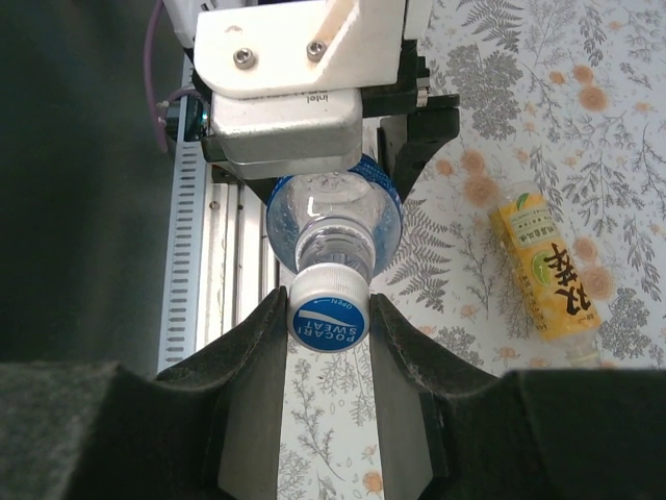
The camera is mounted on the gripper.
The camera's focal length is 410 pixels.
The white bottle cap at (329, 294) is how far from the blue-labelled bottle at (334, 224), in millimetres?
39 mm.

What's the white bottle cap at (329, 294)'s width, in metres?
0.027 m.

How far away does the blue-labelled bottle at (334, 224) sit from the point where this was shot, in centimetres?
16.2 cm.

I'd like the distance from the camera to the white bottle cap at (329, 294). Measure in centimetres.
13.1 cm.

